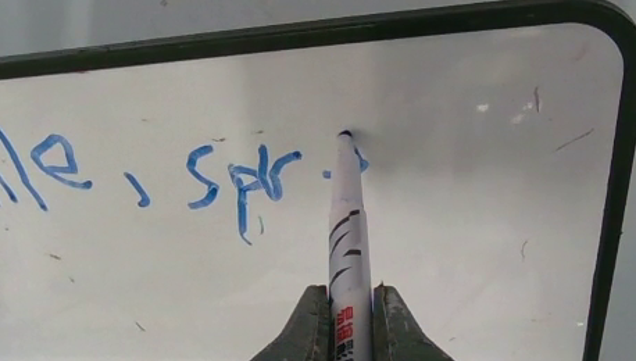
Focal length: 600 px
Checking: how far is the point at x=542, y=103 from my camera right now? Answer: 15.8 centimeters
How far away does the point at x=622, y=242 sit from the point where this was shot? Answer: 28.7 centimeters
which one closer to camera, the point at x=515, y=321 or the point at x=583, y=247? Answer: The point at x=583, y=247
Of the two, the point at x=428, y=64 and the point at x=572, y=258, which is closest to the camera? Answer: The point at x=428, y=64
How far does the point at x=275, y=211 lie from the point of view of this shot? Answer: 20.2 centimeters
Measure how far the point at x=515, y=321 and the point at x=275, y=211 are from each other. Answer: 9.8 centimeters
